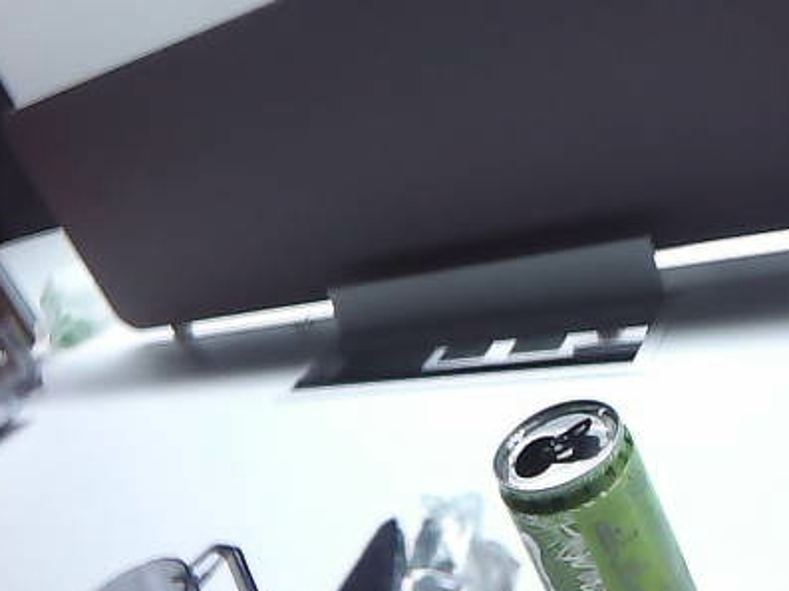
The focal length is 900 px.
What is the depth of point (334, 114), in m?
0.837
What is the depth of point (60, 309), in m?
1.307
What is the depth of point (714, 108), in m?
0.677
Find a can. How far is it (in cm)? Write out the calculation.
Position in the image: (615, 536)
Opposite edges: (540, 571), (664, 517)
Span in the image = √((664 − 540)² + (571 − 517)²) = 135 px
True span ≈ 5.2 cm
Depth = focal length × true span ÷ span in the image = 900 × 5.2 ÷ 135 = 34.7 cm
